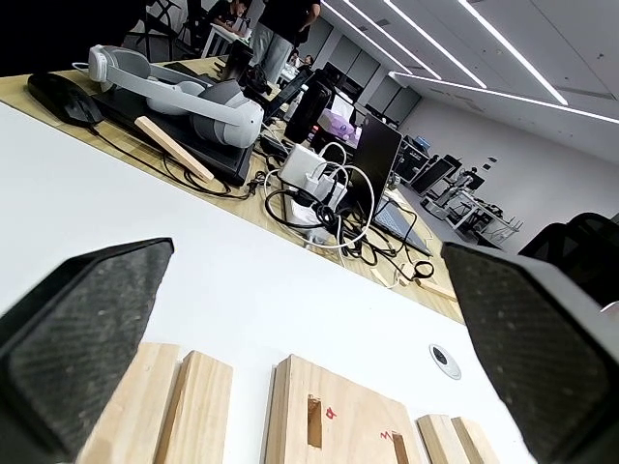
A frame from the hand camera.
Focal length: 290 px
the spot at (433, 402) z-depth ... 37.2 centimetres
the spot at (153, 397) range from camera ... 18.8 centimetres
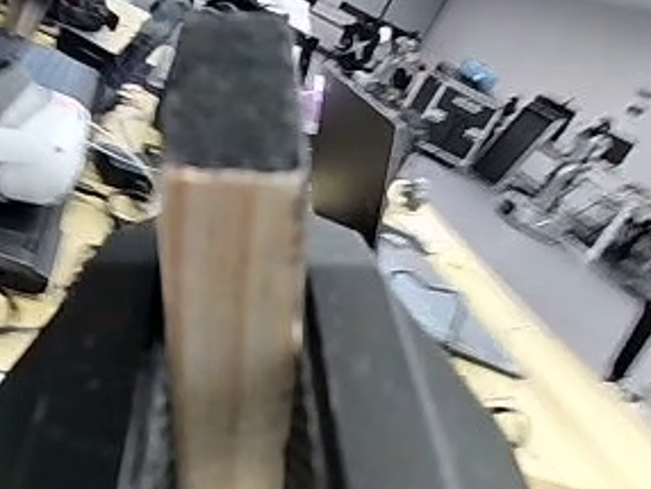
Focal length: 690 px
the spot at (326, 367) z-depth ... 6.4 centimetres
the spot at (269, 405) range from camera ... 7.0 centimetres
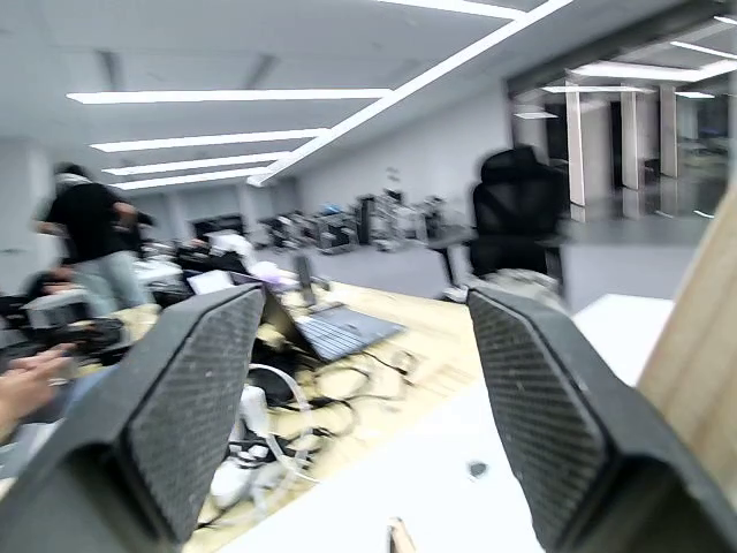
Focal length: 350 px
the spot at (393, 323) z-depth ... 95.7 centimetres
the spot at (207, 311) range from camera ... 7.2 centimetres
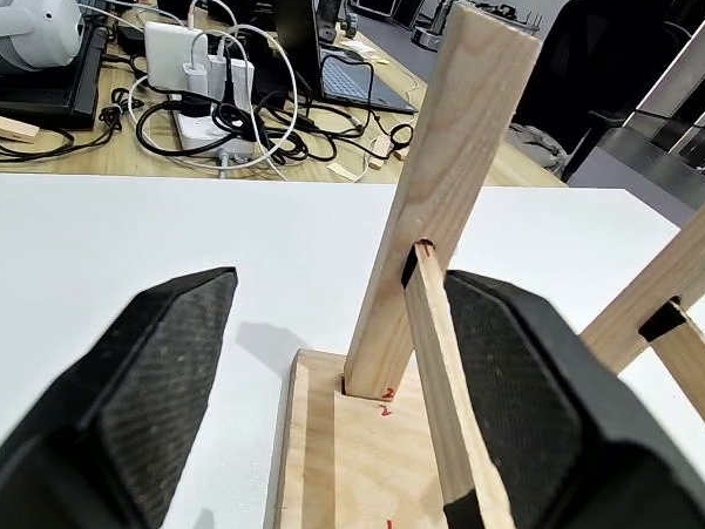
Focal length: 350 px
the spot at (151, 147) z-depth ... 44.1 centimetres
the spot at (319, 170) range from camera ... 55.3 centimetres
